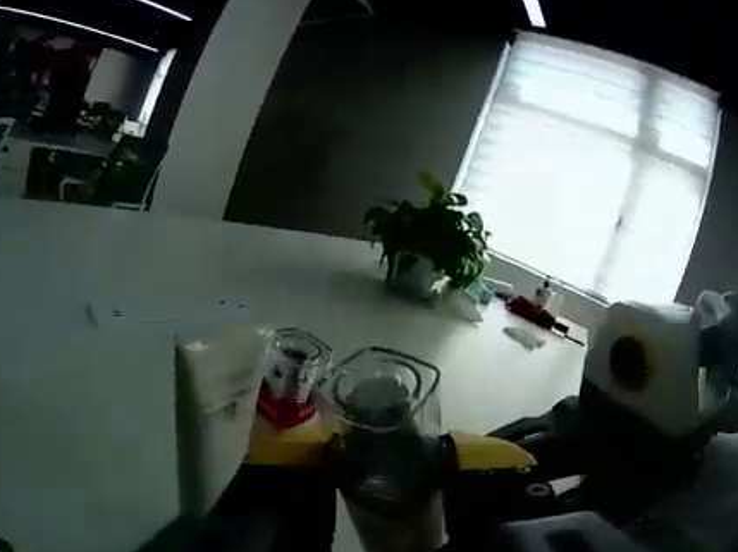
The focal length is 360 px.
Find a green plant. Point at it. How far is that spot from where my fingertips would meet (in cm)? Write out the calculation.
Where the fingertips would meet: pixel (386, 408), depth ≈ 12.4 cm
Green plant: pixel (439, 233), depth ≈ 105.9 cm
Ahead = object depth - fingertip depth = 105.9 - 12.4 = 93.5 cm
Right of the fingertips ≈ 13.8 cm
Down from the fingertips ≈ -15.6 cm
Distance = sqrt(ahead^2 + right^2 + down^2) = sqrt(93.5^2 + 13.8^2 + (-15.6)^2) = 95.8 cm
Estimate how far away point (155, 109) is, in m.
2.398
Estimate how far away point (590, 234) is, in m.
2.193
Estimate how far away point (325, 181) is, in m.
3.151
